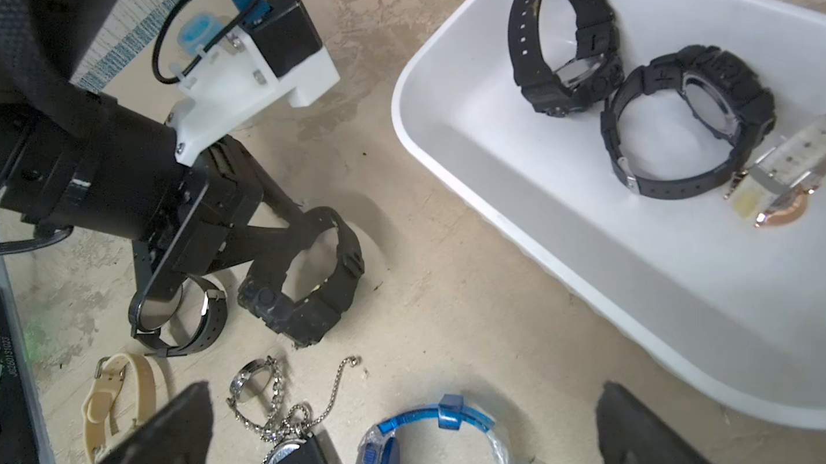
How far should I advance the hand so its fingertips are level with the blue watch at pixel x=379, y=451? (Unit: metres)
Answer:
0.056 metres ahead.
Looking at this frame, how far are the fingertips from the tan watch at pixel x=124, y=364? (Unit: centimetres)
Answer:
About 30.4 centimetres straight-line.
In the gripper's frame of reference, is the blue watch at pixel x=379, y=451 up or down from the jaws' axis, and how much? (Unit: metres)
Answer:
Move 0.106 metres down.
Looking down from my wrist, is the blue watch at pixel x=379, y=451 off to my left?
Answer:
Yes.
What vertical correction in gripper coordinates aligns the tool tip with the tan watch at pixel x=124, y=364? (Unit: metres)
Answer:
Move 0.156 metres down.
